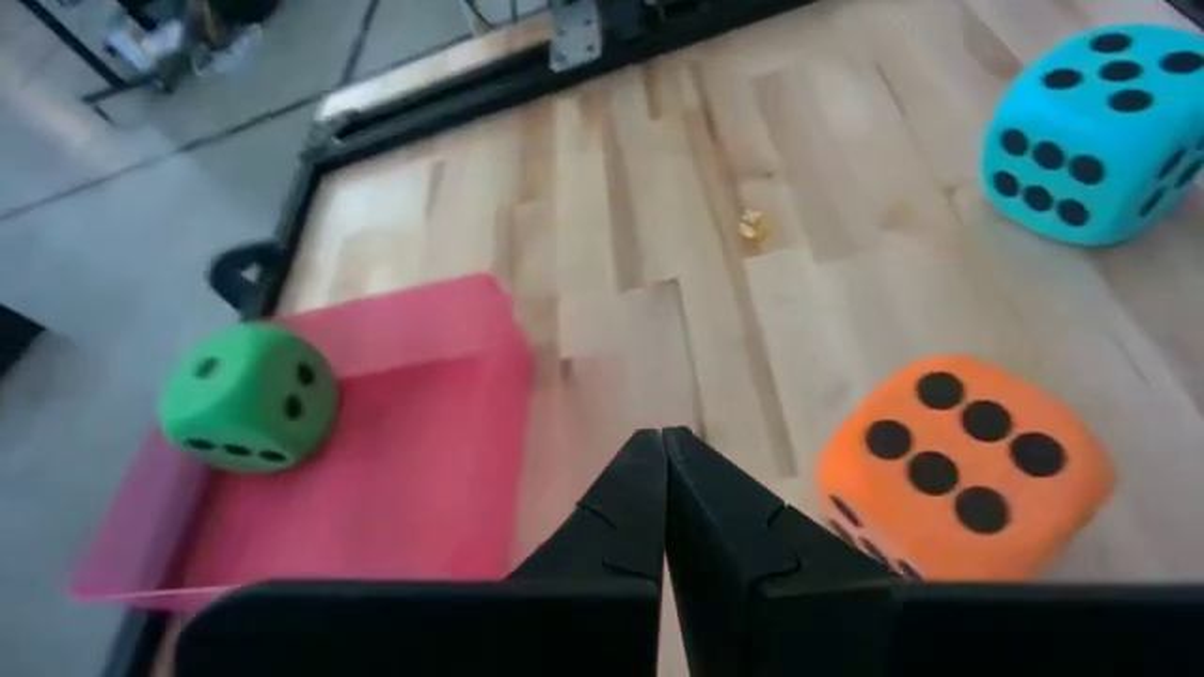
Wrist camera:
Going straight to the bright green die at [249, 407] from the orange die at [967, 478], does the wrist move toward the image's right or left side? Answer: left
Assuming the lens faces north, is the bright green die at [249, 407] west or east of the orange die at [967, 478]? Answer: west
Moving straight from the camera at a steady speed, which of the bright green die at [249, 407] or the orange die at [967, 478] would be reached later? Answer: the bright green die
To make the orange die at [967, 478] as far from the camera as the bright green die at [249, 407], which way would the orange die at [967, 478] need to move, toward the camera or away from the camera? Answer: away from the camera
